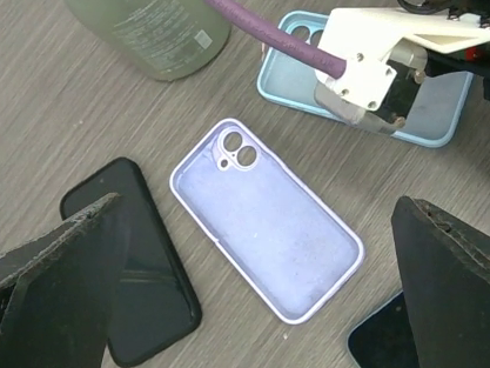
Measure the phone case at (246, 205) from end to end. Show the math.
Physical span ≈ 15.4 cm
Edge pixels: (191, 150), (334, 293)
Span in the image = sqrt((334 - 191)^2 + (293 - 150)^2) = 202 px
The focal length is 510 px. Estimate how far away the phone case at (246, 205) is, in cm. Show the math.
Distance from the camera = focal length * physical span / span in the image = 510 * 15.4 / 202 = 38.9 cm
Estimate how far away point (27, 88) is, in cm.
48.1
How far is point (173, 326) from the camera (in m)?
0.358
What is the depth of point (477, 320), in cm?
9.2
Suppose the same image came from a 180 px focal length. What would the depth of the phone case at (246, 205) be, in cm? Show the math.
Distance from the camera = focal length * physical span / span in the image = 180 * 15.4 / 202 = 13.7 cm
